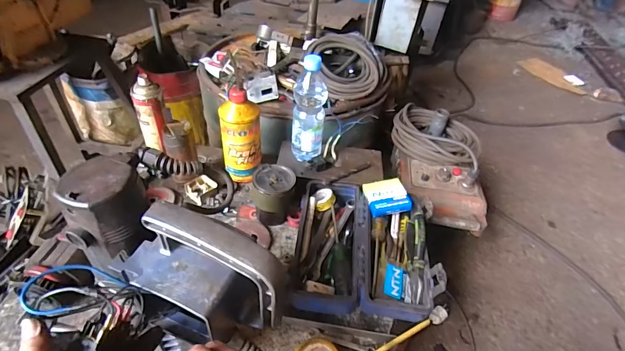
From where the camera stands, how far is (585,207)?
4.240 feet

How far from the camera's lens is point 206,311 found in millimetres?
360

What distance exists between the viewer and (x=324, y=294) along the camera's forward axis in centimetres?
59.3

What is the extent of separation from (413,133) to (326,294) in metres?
0.53

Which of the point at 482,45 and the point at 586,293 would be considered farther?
the point at 482,45

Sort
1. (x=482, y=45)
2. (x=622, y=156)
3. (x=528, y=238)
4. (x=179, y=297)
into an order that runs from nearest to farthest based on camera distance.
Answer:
(x=179, y=297), (x=528, y=238), (x=622, y=156), (x=482, y=45)

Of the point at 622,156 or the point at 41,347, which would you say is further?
the point at 622,156

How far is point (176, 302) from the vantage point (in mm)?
356

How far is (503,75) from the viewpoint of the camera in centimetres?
201.0

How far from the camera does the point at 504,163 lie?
1.48 meters

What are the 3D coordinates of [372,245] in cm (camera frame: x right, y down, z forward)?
(11.2, 13.1, 67.2)

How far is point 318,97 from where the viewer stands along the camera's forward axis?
0.72 meters

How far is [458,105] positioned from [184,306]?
5.640 ft

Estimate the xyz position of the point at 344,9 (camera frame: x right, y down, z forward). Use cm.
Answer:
(13.3, -70.1, 151.0)

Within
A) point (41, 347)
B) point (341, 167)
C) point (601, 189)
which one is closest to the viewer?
point (41, 347)

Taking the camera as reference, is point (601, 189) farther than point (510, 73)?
No

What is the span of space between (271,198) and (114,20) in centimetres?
186.5

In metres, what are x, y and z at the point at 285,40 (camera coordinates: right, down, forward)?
(-0.080, -0.403, 1.066)

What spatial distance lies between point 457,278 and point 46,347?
988mm

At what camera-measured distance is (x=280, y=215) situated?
2.482 ft

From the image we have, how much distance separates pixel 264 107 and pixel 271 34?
354 millimetres

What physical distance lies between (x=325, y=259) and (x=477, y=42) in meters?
2.22

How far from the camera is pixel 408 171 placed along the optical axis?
2.952ft
